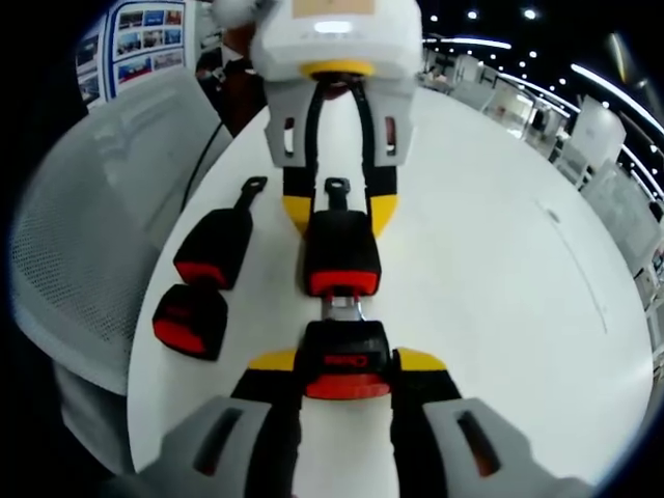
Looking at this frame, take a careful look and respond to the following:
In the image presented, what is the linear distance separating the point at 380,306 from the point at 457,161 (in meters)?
0.338

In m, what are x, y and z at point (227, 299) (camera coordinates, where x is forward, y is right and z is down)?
(0.152, -0.087, 0.036)

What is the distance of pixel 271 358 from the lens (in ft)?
0.298

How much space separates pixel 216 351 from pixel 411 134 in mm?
191

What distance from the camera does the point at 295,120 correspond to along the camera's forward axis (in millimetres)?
117

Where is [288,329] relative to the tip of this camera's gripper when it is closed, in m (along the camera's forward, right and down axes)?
(0.017, -0.039, -0.009)

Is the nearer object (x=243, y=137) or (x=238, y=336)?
(x=238, y=336)

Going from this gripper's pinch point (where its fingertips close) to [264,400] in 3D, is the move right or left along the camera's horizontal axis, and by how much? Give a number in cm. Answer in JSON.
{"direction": "left", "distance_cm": 3.0}

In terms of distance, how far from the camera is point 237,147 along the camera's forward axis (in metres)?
0.322

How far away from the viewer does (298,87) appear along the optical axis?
10.0 centimetres

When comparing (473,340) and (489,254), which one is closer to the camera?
(473,340)

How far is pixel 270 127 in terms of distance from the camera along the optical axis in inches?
4.65

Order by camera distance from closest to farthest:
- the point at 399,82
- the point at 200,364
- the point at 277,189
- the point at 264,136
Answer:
the point at 399,82 → the point at 200,364 → the point at 277,189 → the point at 264,136

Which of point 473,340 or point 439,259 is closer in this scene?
point 473,340

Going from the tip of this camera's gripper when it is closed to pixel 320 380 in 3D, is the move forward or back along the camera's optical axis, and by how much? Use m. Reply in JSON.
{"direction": "back", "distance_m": 0.024}

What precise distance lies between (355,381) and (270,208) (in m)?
0.184

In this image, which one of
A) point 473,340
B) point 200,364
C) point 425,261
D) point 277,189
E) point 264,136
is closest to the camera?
point 200,364

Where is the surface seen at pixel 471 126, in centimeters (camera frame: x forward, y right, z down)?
(58.9, 47.7, -46.1)

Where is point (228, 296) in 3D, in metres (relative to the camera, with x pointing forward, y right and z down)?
(0.154, -0.087, 0.034)

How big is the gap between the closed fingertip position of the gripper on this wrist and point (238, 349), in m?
0.074

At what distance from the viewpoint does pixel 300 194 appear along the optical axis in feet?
0.499

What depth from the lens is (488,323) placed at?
149mm

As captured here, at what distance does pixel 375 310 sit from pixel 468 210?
19.3 cm

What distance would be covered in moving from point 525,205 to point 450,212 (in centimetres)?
20.6

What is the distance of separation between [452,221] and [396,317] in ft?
0.466

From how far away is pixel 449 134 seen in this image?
0.452 meters

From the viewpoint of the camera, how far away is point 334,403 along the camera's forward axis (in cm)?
11.3
